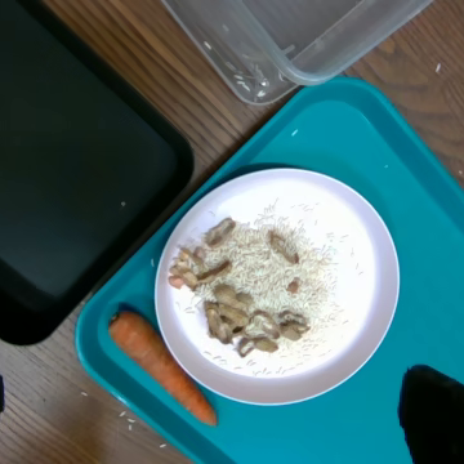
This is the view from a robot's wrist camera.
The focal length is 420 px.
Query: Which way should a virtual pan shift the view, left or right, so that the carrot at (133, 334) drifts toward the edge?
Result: Right.
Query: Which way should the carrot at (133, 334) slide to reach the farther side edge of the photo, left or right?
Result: Right.
